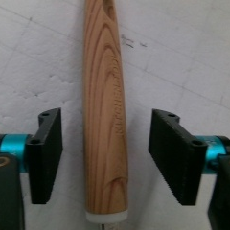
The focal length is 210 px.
**Nearer to camera: the wooden handle at (103, 119), or the spot at pixel (65, 61)? Answer in JSON.**
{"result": "wooden handle at (103, 119)"}

**Nearer to camera: the spot at pixel (93, 29), or the spot at pixel (181, 87)? Answer in JSON.**
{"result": "spot at pixel (93, 29)"}

**Nearer to camera: the spot at pixel (9, 12), or the spot at pixel (105, 200)? Answer in JSON.**
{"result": "spot at pixel (105, 200)"}

**Let me know the depth of the spot at pixel (101, 150). In m, please. Answer in JSON.**
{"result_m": 0.088}

**the camera and the spot at pixel (3, 18) more than 0.2 m apart? Answer in JSON.**
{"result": false}

**Quick check: how far is the spot at pixel (3, 18) from the wooden handle at (103, 119)? In m, please. Answer in JSON.**
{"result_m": 0.081}

